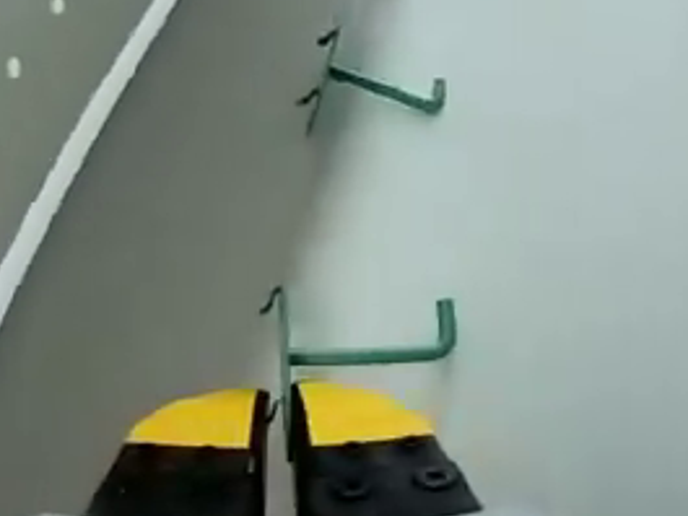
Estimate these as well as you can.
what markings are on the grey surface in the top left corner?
It has a couple of small pale oval spots on it.

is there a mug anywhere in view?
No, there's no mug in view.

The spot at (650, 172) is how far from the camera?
about 16.9cm

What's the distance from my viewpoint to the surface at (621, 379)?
about 14.6cm

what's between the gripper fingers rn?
the flat back of a green metal hook

